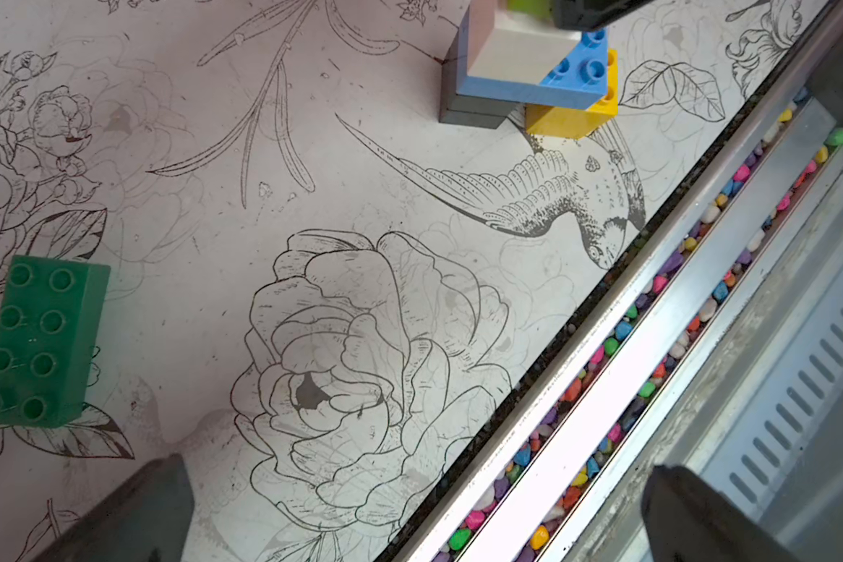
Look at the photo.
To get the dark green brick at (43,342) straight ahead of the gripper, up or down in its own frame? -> Down.
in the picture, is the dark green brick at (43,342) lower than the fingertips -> No.
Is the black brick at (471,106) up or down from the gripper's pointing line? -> Up.
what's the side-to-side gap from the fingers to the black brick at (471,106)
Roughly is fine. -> Right: 1 in.
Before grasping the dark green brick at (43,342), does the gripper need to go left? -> Yes.
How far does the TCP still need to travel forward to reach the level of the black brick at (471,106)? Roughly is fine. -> 7 in.
